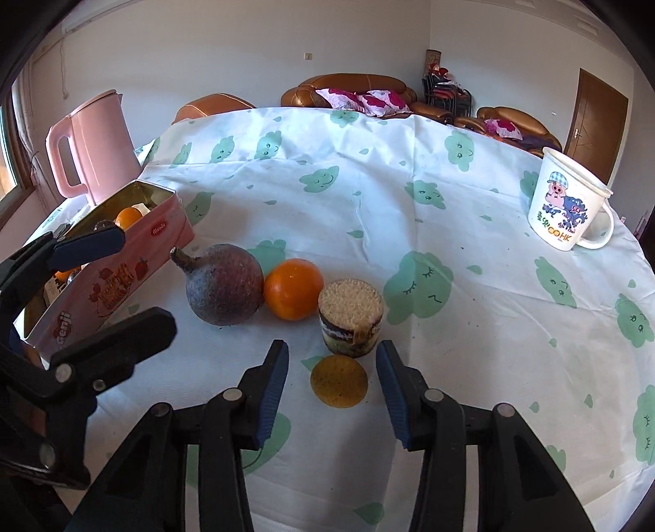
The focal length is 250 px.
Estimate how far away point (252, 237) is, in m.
0.204
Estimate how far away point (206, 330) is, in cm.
14.4
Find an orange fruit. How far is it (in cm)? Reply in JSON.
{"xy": [292, 289], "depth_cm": 13.0}
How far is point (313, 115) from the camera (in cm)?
32.2
